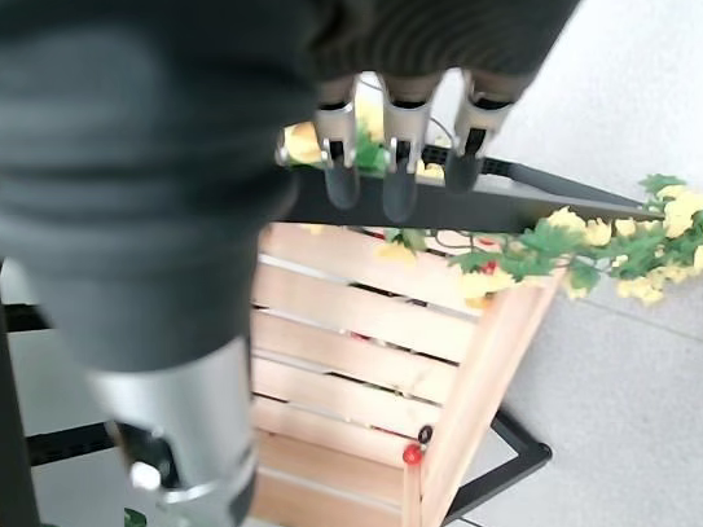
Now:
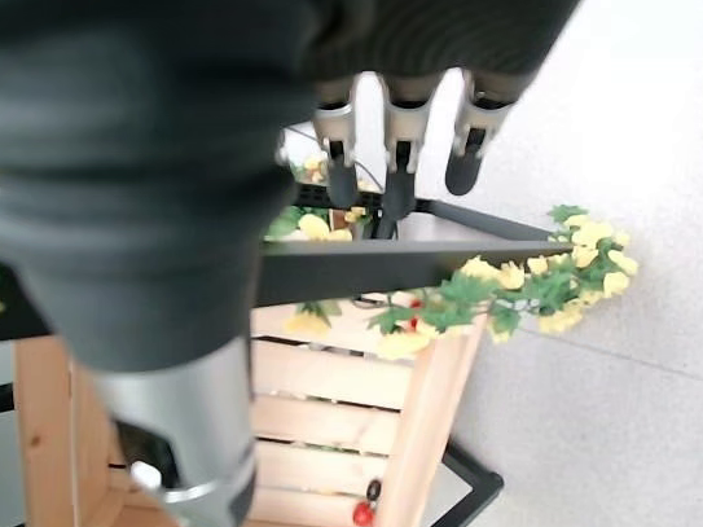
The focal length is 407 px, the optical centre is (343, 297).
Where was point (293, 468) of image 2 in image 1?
[352, 403]
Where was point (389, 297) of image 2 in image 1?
[471, 239]
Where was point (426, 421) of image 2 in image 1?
[487, 371]
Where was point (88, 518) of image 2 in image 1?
hidden
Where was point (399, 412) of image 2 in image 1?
[458, 365]
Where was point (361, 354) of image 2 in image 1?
[425, 304]
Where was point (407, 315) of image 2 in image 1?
[486, 259]
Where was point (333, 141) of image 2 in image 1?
on the gripper
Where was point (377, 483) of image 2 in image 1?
[429, 428]
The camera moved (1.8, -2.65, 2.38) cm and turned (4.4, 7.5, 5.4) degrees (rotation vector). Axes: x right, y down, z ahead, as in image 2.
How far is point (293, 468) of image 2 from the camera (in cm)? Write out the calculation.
In image 1: (352, 403)
Lens distortion: small
Without the rotation = (352, 403) rotated by (-4.4, -7.5, -5.4) degrees = (310, 439)
Shift in y = 439 - 468 = -29 px
Pixels from centre = 439 - 297 = 142 px
Depth = (focal length * move down - pixels from centre * move ahead) / shift = (407 * (-2.65) - 142 * 2.38) / (-29) = (-1078.55 - 337.96) / (-29) = -1416.51 / (-29) = 48.8 cm
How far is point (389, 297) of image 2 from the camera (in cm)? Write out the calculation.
In image 1: (471, 239)
Lens distortion: small
Without the rotation = (471, 239) rotated by (-4.4, -7.5, -5.4) degrees = (409, 263)
Shift in y = 263 - 297 = -34 px
Pixels from centre = 263 - 297 = -34 px
Depth = (focal length * move down - pixels from centre * move ahead) / shift = (407 * (-2.65) - (-34) * 2.38) / (-34) = (-1078.55 - (-80.92)) / (-34) = -997.63 / (-34) = 29.3 cm
